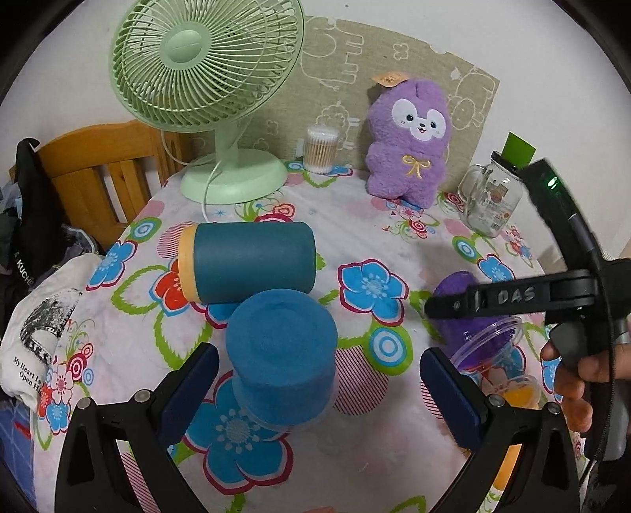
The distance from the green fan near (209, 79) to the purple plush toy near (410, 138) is 0.28 m.
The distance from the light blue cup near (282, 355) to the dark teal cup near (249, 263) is 0.09 m.
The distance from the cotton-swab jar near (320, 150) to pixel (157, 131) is 0.31 m.
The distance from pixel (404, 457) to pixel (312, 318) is 0.14 m.
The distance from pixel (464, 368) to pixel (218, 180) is 0.38 m.
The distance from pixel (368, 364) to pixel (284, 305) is 0.11 m.
